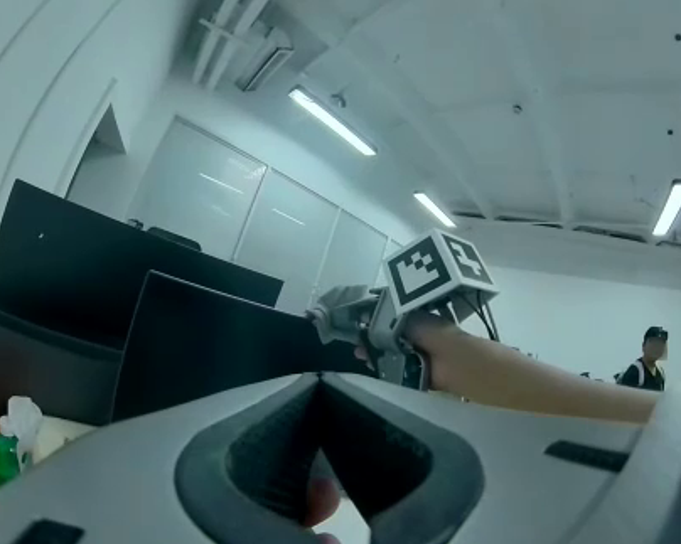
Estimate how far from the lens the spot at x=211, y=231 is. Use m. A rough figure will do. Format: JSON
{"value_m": 2.5}

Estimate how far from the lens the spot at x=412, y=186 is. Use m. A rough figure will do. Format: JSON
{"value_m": 4.5}

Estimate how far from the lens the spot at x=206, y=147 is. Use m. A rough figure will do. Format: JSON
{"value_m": 2.3}

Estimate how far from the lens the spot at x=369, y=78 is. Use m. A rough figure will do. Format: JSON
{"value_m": 2.2}

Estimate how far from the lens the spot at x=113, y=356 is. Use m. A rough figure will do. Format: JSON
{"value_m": 0.3}

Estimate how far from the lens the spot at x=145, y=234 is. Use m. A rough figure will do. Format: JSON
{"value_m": 0.4}

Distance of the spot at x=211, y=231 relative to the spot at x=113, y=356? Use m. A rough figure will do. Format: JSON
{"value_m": 2.5}

